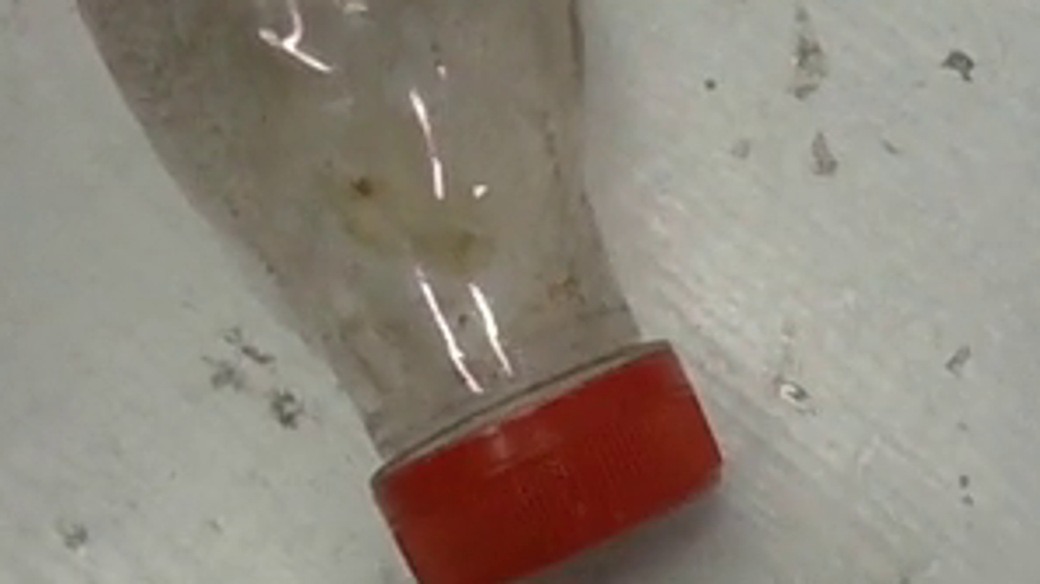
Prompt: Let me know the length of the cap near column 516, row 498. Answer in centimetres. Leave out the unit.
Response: 3.8

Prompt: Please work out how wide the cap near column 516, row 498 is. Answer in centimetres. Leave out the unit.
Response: 1.7

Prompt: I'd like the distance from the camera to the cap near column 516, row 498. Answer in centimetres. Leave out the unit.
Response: 16.6

